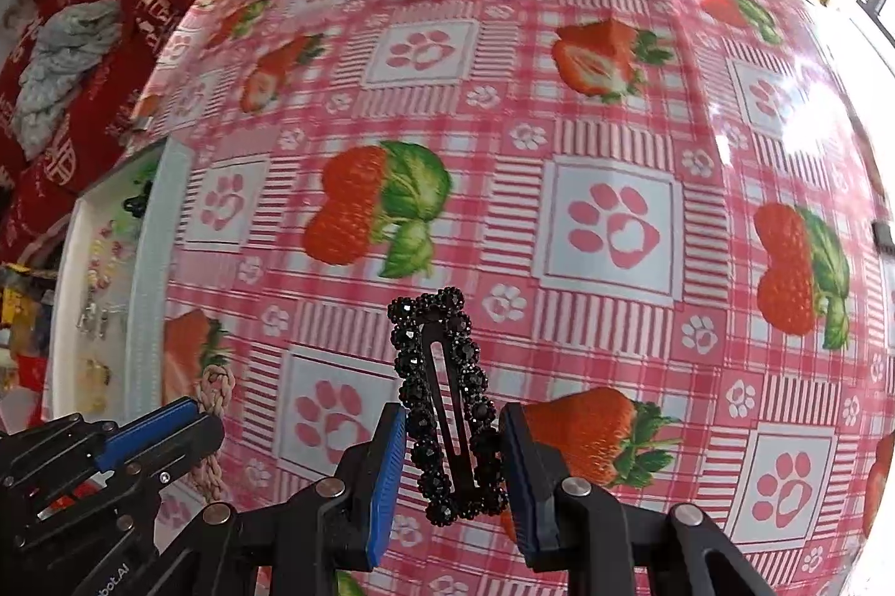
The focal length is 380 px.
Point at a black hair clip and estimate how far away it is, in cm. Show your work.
Pixel: (424, 320)
Edges: (408, 414), (487, 398)
Apparent size = sqrt((487 - 408)^2 + (414 - 398)^2) = 81 px
True size: about 2.6 cm
Distance from the camera = focal length * true size / apparent size = 380 * 2.6 / 81 = 12.2 cm
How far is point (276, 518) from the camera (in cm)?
7.2
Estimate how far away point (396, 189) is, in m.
0.202
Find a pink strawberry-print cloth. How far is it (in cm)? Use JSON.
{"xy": [610, 160], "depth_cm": 17.8}
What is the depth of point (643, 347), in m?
0.162
